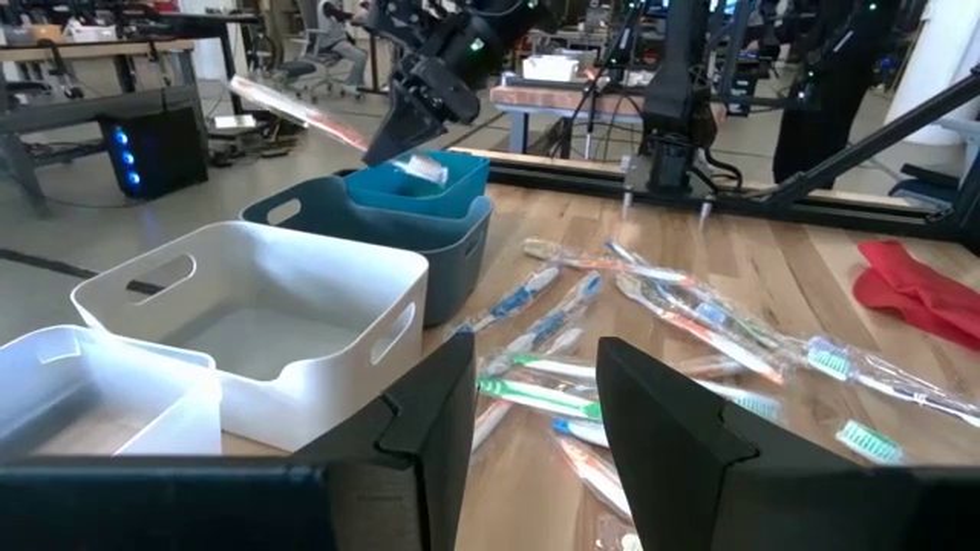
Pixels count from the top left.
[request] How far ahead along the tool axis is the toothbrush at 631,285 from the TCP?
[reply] Approx. 14.6 inches
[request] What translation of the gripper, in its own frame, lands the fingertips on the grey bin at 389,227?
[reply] 4.9 inches to the left / 2.9 inches down / 16.7 inches forward
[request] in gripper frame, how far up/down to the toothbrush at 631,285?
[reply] 4.7 inches down
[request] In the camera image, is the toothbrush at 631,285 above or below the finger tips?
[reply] Above
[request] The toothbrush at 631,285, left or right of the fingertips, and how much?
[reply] 5.0 inches to the right
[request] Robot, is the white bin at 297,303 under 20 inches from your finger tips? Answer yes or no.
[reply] Yes
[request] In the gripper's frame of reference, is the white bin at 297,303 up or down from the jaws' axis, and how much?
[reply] 4.3 inches down
